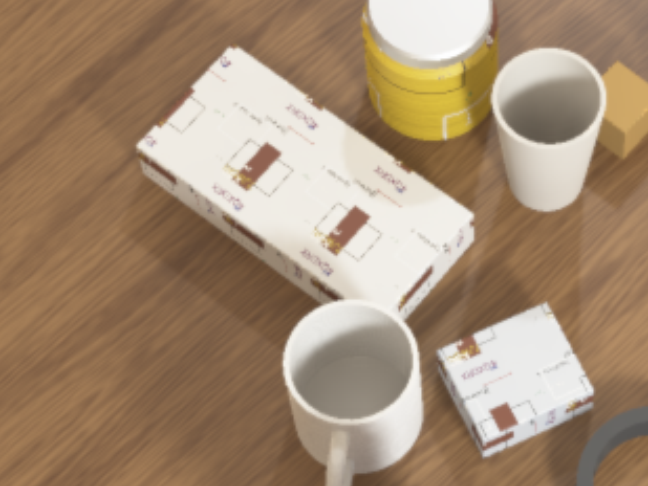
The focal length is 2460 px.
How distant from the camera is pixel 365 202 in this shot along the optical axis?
4.847ft

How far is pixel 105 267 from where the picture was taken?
151.3 centimetres

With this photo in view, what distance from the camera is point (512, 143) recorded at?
142.7 centimetres

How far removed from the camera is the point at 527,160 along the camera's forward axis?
143.7 cm

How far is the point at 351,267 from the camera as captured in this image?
1.460 m

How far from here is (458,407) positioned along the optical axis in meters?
1.456

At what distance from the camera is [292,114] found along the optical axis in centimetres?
150.6

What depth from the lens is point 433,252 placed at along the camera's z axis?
146.1 cm

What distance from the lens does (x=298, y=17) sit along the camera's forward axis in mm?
1579
